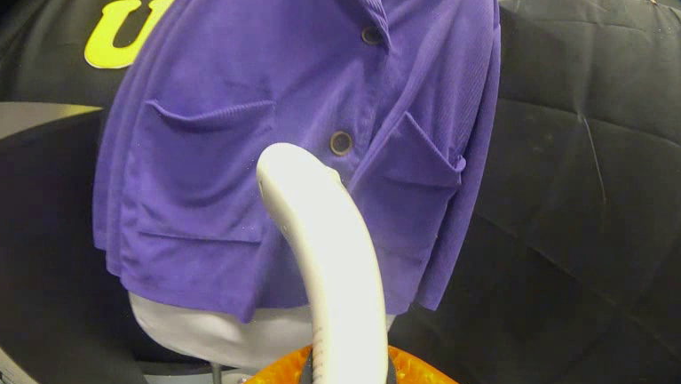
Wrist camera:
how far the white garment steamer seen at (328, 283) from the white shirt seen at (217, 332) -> 8.2 in
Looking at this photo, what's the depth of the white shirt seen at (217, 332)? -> 9.5 in
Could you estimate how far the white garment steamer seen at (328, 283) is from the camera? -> 4.5 in
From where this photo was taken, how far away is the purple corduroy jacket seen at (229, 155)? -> 8.8 in
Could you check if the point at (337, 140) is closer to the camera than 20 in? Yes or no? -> yes
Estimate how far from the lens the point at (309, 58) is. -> 8.6 in
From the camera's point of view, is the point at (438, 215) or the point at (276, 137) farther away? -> the point at (438, 215)
